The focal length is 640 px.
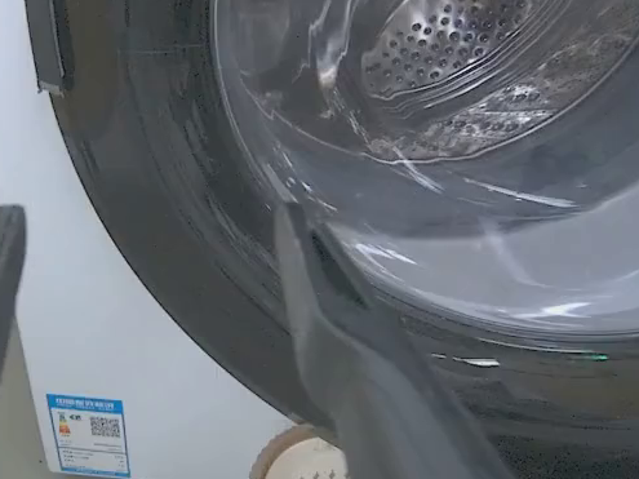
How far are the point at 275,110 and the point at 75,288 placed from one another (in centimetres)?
20.2

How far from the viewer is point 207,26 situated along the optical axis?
1.167 feet

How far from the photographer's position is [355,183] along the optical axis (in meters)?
0.457

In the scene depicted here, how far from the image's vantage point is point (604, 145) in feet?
1.480

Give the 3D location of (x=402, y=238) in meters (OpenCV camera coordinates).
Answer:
(0.054, -0.001, 0.467)

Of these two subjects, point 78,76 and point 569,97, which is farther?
point 569,97

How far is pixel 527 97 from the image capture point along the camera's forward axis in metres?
0.450

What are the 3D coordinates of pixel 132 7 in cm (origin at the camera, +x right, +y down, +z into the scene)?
(-10.0, -12.6, 32.3)

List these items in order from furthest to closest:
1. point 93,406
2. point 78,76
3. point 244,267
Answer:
1. point 93,406
2. point 244,267
3. point 78,76

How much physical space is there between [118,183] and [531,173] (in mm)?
276

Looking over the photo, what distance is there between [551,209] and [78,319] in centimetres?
34.8

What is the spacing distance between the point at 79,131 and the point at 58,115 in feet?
0.050

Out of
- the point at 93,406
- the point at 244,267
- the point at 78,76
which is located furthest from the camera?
the point at 93,406

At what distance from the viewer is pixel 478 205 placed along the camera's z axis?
18.35 inches

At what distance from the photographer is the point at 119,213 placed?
15.25 inches

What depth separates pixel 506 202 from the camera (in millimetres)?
465

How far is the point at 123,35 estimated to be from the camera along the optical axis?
1.078ft

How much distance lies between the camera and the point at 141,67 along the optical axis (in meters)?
0.341

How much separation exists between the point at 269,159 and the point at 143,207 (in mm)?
92

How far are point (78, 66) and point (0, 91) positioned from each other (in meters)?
0.072

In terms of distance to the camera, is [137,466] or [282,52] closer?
[282,52]

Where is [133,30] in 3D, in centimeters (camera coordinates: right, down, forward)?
(-10.1, -11.6, 33.0)

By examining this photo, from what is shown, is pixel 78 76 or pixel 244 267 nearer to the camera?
pixel 78 76
